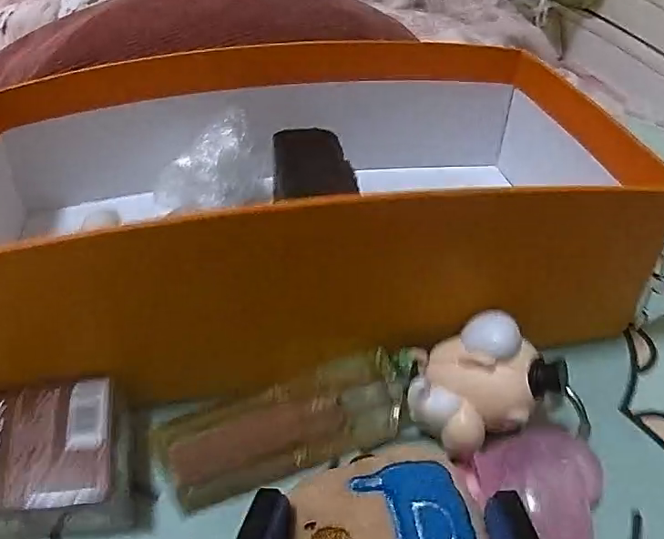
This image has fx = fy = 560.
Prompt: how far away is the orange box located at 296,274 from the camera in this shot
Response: around 13.7 centimetres

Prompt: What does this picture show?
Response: An open orange box with a white inside sits on a pale green surface, with several small items in front of it, including a figurine with a metal ring and a plush item with a blue patch.

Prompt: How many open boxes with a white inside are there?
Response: Just one

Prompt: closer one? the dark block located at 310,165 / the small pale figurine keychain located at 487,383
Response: the small pale figurine keychain

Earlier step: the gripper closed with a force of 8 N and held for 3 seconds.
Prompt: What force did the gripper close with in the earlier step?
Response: The gripper closed with a force of 8 N.

